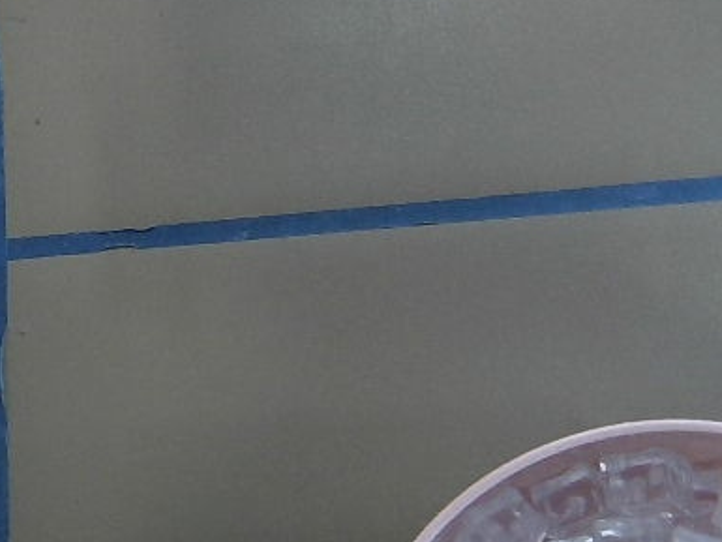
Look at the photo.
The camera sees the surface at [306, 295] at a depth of 37.3 centimeters.
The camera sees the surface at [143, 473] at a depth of 36.7 centimeters.
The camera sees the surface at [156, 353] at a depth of 37.3 centimeters.
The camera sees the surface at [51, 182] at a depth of 38.4 centimeters.
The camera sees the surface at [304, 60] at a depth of 38.5 centimeters.
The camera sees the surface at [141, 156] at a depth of 38.3 centimeters.
